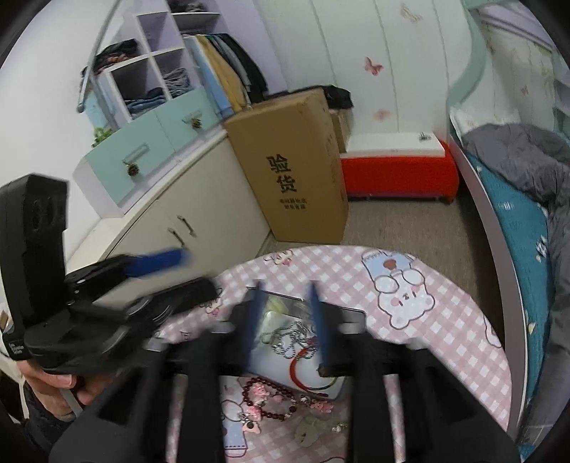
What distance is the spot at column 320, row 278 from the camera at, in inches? 13
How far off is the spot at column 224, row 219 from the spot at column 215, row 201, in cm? 11
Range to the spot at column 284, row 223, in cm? 132
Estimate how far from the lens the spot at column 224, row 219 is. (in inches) 42
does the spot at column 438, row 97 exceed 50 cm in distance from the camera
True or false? true
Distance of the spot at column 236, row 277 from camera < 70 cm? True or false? true
